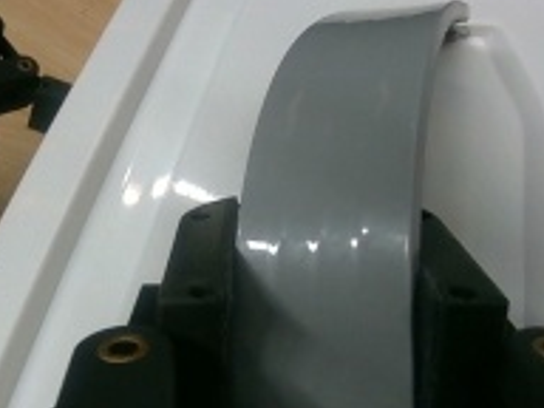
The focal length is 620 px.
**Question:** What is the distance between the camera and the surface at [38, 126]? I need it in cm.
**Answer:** 22.9 cm

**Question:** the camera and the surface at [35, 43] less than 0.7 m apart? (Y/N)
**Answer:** Y

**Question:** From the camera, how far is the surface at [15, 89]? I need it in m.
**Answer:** 0.224 m

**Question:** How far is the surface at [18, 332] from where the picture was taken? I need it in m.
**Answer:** 0.157 m

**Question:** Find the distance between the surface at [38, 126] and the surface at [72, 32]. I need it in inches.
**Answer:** 7.1 in

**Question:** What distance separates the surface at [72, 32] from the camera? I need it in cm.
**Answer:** 38.8 cm

